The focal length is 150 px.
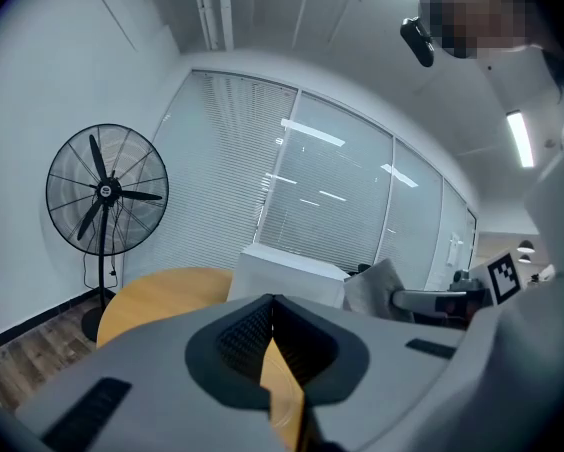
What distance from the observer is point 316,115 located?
3.705ft

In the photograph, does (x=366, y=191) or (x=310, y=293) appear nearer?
(x=310, y=293)

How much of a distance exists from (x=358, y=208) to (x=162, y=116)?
1.862 metres

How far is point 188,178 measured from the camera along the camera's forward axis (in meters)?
0.969

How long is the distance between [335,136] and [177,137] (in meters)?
1.310

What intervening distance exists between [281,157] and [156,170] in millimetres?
871

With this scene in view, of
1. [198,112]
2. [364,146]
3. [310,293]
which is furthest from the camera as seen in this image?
[364,146]

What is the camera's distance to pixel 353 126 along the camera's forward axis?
119.2 centimetres

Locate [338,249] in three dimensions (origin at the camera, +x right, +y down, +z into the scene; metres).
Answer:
(0.455, 0.189, 1.182)

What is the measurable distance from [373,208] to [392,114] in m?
1.208

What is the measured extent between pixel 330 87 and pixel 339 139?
617 millimetres

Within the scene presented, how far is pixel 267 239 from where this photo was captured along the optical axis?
1.091m

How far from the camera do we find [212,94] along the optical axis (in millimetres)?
963

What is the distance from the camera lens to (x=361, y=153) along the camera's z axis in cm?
120.5

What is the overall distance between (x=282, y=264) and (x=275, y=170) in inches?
32.31

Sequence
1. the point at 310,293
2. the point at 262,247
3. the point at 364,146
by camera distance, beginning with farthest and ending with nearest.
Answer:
1. the point at 364,146
2. the point at 262,247
3. the point at 310,293

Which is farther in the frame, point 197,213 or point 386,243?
point 386,243

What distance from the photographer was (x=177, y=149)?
3.076ft

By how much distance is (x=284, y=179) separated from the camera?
3.602 feet

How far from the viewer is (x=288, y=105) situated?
108.8 centimetres

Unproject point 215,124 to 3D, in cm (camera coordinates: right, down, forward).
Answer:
(-51.4, -80.8, 98.8)

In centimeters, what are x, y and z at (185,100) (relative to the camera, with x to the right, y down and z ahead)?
(-81.3, -109.2, 91.7)
